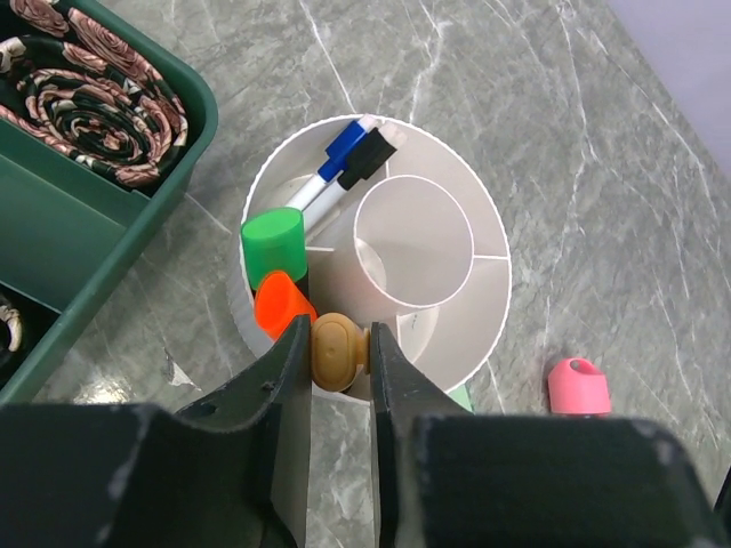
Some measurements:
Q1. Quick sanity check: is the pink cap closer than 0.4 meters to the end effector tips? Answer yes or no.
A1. yes

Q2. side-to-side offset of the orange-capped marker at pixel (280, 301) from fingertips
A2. That's 0.027 meters to the left.

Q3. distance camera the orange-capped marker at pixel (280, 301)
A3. Looks like 0.175 meters.

